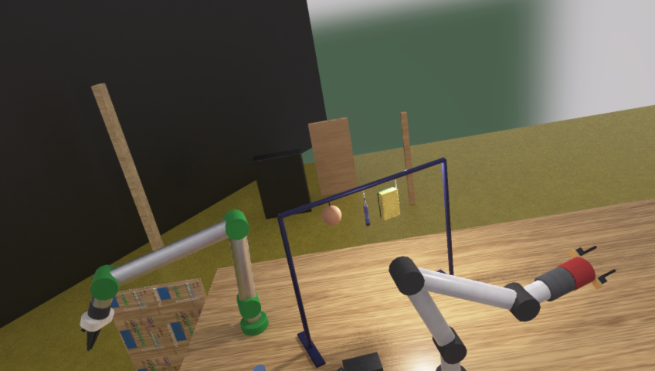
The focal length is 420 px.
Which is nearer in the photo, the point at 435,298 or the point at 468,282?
the point at 468,282

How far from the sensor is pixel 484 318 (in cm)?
131.1

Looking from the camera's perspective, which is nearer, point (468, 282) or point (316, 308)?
point (468, 282)

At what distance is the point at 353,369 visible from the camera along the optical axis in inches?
45.93

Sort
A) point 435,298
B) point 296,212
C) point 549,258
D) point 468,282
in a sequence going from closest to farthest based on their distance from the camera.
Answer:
point 468,282 < point 296,212 < point 435,298 < point 549,258

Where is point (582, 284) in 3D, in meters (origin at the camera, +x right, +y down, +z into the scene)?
(0.603, 0.233, 1.003)

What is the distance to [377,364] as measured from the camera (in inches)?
46.06

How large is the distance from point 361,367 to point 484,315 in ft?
1.434

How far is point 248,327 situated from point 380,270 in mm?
538

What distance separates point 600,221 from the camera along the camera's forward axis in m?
1.692

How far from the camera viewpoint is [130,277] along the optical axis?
1206 millimetres

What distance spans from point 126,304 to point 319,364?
138.8cm

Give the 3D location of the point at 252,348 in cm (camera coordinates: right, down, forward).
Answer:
(-24.2, 52.3, 136.2)

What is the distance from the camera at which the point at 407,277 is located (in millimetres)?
931

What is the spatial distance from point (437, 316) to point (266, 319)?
2.136ft

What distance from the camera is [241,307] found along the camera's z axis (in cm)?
136.7

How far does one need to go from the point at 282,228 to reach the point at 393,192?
357 millimetres

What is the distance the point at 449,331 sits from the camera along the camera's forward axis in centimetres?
103.3

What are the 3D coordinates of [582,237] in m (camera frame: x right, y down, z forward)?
(0.969, 0.199, 1.613)

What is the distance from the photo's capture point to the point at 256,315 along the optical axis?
139.5 cm

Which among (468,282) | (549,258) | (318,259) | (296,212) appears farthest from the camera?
(318,259)

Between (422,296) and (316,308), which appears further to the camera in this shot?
(316,308)

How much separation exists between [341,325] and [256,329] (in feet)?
0.933
